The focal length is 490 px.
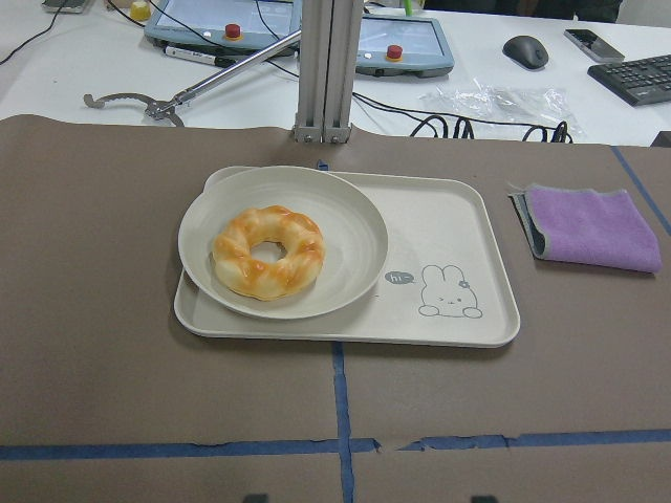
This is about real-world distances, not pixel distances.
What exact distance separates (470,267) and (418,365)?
13.0 cm

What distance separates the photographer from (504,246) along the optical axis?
1.705 feet

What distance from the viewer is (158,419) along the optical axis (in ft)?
1.190

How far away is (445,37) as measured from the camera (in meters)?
1.026

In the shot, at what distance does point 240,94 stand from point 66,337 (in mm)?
586

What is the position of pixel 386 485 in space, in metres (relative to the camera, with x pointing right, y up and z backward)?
(0.036, -0.164, -0.346)

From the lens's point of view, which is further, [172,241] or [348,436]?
[172,241]

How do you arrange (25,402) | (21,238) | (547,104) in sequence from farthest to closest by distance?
(547,104)
(21,238)
(25,402)

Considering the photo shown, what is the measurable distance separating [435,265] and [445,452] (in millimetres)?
186

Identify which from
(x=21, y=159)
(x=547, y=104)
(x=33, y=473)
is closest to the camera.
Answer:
(x=33, y=473)

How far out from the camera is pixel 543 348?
43.6 centimetres

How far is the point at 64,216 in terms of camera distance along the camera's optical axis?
491 mm

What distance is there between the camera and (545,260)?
51.0 centimetres

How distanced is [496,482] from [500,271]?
0.203 metres

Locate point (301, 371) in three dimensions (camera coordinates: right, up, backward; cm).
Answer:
(-2.8, -9.6, -39.9)

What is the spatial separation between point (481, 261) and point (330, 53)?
0.272 metres

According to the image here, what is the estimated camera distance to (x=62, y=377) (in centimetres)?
37.7

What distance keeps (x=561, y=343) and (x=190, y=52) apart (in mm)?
824

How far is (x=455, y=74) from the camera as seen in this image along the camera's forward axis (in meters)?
0.986

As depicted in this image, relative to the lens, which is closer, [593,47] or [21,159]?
[21,159]

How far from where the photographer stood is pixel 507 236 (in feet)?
1.738

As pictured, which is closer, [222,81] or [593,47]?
[222,81]

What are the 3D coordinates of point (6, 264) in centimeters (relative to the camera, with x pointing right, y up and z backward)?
(-30.1, -0.9, -44.5)
